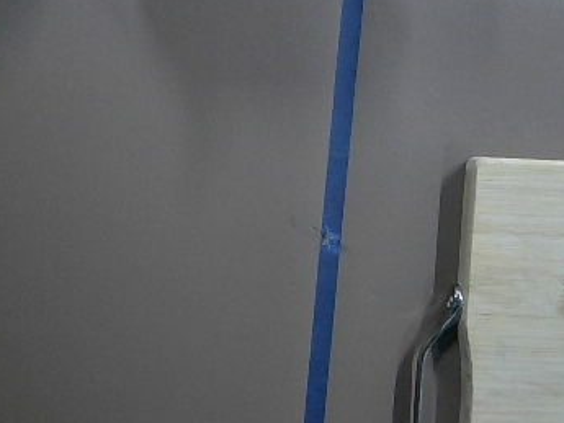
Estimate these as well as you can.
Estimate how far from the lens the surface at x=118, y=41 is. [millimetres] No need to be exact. 344 mm.
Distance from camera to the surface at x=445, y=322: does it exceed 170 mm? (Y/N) Y.
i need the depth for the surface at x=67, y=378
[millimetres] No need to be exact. 352 mm.
